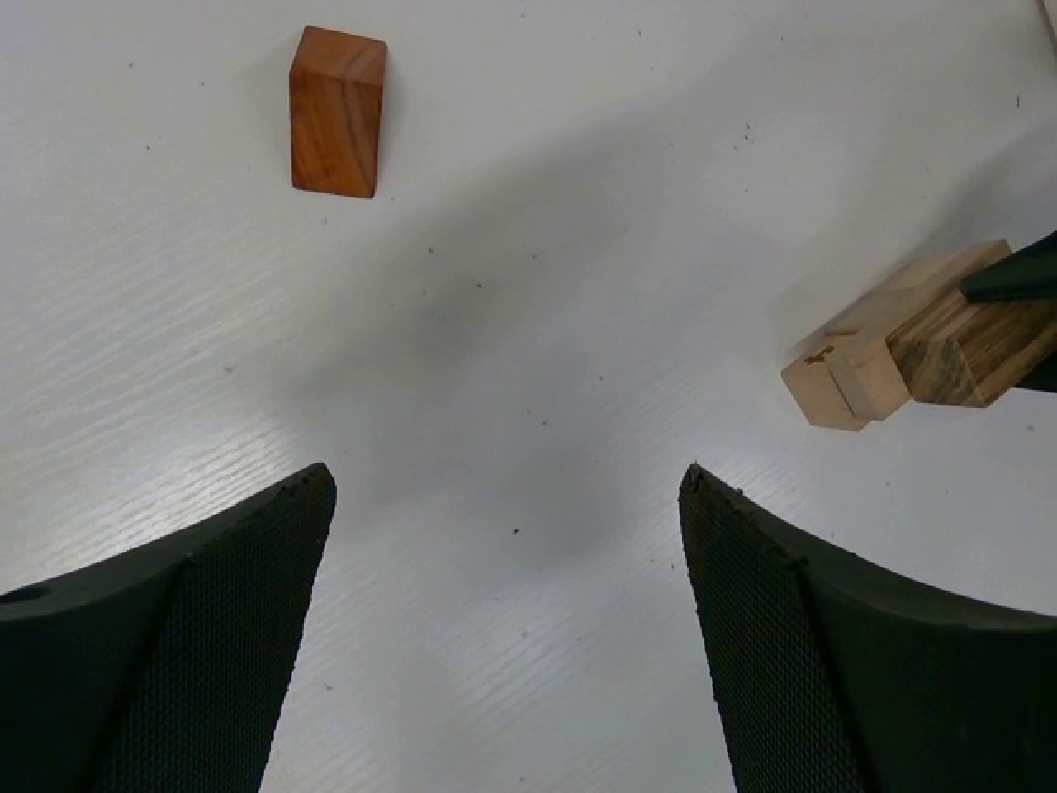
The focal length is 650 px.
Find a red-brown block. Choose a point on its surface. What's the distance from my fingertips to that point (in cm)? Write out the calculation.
Where the fingertips would meet: at (502, 475), depth ≈ 14.9 cm
Red-brown block: at (337, 111), depth ≈ 21.7 cm
Ahead = object depth − fingertip depth = 21.7 − 14.9 = 6.8 cm
Right of the fingertips ≈ -5.8 cm
Down from the fingertips ≈ -11.5 cm
Total distance = √(ahead² + right² + down²) = √(6.8² + (-5.8)² + (-11.5)²) = 14.6 cm
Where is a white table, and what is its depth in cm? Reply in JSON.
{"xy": [578, 248], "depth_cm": 26.3}
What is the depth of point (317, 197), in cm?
23.8
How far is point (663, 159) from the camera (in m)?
0.270
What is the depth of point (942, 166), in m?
0.303
